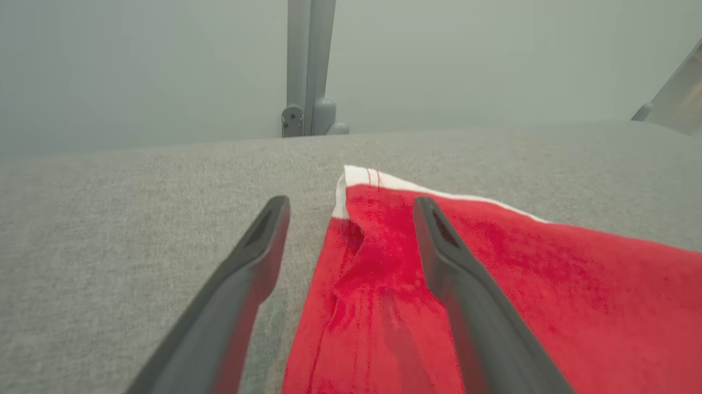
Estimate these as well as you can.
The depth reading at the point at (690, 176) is 30.1 cm.
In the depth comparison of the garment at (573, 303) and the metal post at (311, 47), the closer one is the garment.
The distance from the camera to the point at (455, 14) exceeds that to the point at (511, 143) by 22.2 cm.
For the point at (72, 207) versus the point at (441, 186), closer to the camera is the point at (72, 207).
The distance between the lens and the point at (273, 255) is 8.6 cm.
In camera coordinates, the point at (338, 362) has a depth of 11.1 cm.
